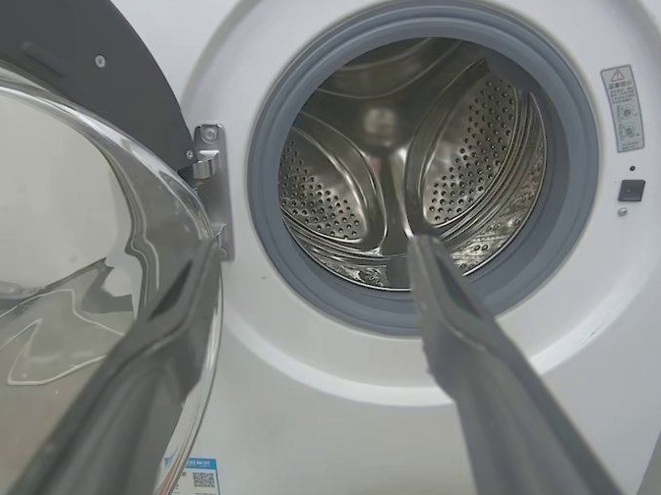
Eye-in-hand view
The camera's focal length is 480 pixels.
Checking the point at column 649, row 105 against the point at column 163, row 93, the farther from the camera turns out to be the point at column 649, row 105.
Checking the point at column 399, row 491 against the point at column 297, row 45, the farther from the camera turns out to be the point at column 399, row 491.
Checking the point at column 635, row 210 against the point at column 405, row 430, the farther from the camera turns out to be the point at column 405, row 430.
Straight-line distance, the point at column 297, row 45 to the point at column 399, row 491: 541 mm.
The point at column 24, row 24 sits 252 mm from the camera.
